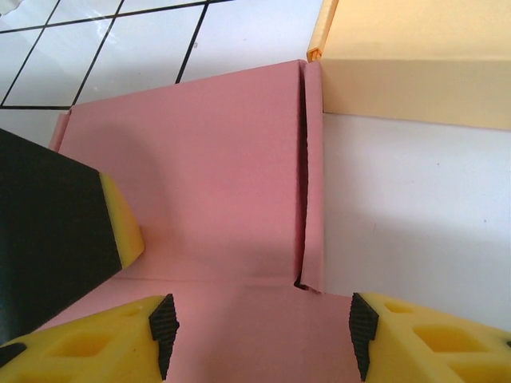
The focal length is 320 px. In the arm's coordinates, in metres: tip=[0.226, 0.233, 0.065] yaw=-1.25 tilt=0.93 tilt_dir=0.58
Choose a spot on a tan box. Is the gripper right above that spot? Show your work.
Tan box: pixel (421, 60)
Spot straight below the gripper: (300, 318)
Error right in the picture ≈ 0.064 m
Error up in the picture ≈ 0.091 m
Picture right, in the arm's axes = (cos(yaw), sin(yaw)) = (cos(-1.25), sin(-1.25)) = (0.315, -0.949)
Picture up, in the arm's axes = (-sin(yaw), cos(yaw)) = (0.949, 0.315)
Move = error right × picture right + error up × picture up = 0.064 × (0.315, -0.949) + 0.091 × (0.949, 0.315) = (0.107, -0.032) m
New position = tip + move = (0.226, 0.233) + (0.107, -0.032) = (0.333, 0.201) m
Length of the move = √(0.107² + (-0.032)²) = 0.112 m
Lined up (within 0.02 m)? 0.112 ≥ 0.02, so no
